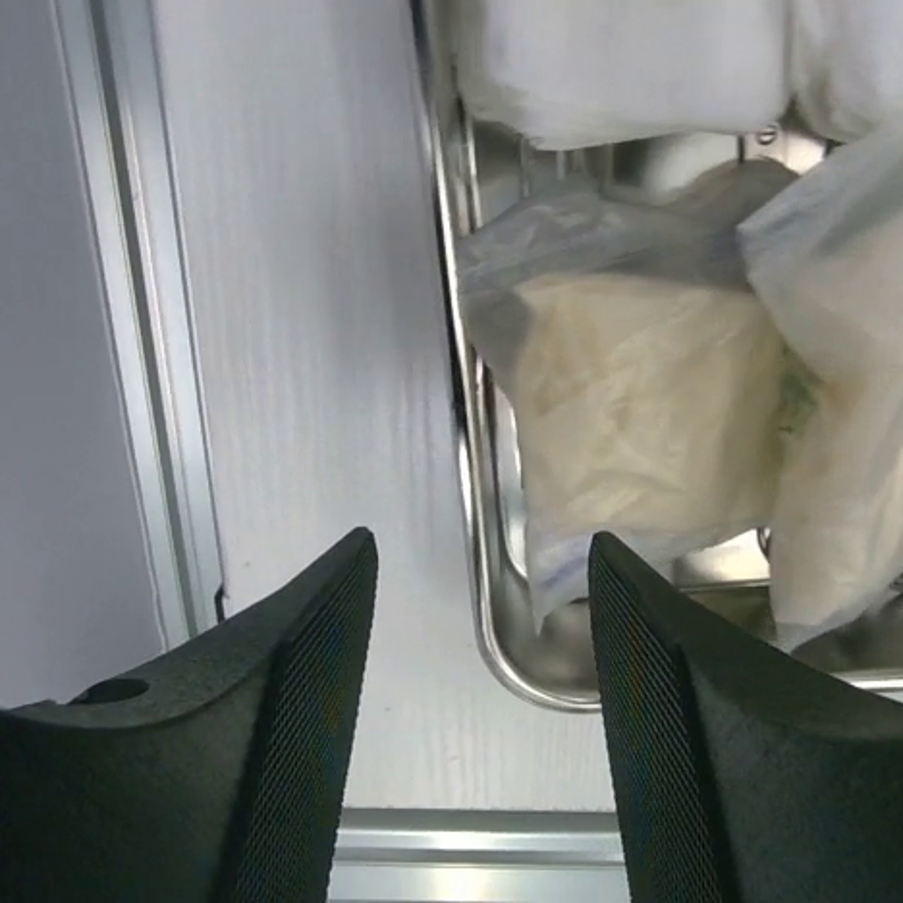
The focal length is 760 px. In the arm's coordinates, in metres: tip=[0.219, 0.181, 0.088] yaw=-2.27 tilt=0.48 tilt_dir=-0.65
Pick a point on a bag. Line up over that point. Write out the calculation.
Bag: pixel (622, 332)
Going straight down, the gripper lands at: (486, 482)
Gap right in the image ≈ 0.030 m
Gap up in the image ≈ 0.036 m
Image right, in the arm's axes = (cos(yaw), sin(yaw)) = (cos(-2.27), sin(-2.27)) = (-0.644, -0.765)
Image up, in the arm's axes = (-sin(yaw), cos(yaw)) = (0.765, -0.644)
Move = gap right × image right + gap up × image up = 0.030 × (-0.644, -0.765) + 0.036 × (0.765, -0.644) = (0.008, -0.046) m
New position = tip + move = (0.219, 0.181) + (0.008, -0.046) = (0.227, 0.135) m
Length of the move = √(0.008² + (-0.046)²) = 0.047 m
Lined up before the move (within 0.02 m)? 0.047 ≥ 0.02, so no
